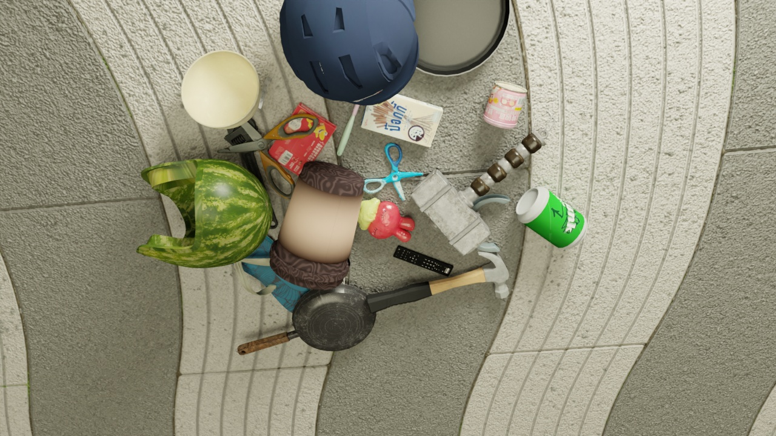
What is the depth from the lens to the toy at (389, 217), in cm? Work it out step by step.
Opposite edges: (358, 214), (414, 227)
Real size across the view ~ 12.5 cm
Size in the image = sqrt((414 - 358)**2 + (227 - 214)**2) = 57 px
Focal length ~ 560 px
Depth = focal length * real size / size in the image = 560 * 12.5 / 57 = 122.8 cm
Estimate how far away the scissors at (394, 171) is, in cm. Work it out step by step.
Opposite edges: (398, 144), (368, 193)
Real size across the view ~ 12.2 cm
Size in the image = sqrt((398 - 368)**2 + (193 - 144)**2) = 57 px
Depth = focal length * real size / size in the image = 560 * 12.2 / 57 = 119.9 cm
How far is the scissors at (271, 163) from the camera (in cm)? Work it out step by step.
Opposite edges: (221, 150), (290, 198)
Real size across the view ~ 17.1 cm
Size in the image = sqrt((290 - 221)**2 + (198 - 150)**2) = 84 px
Depth = focal length * real size / size in the image = 560 * 17.1 / 84 = 114.0 cm
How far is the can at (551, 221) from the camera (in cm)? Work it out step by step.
Opposite edges: (521, 196), (581, 239)
Real size across the view ~ 15.6 cm
Size in the image = sqrt((581 - 521)**2 + (239 - 196)**2) = 74 px
Depth = focal length * real size / size in the image = 560 * 15.6 / 74 = 118.1 cm
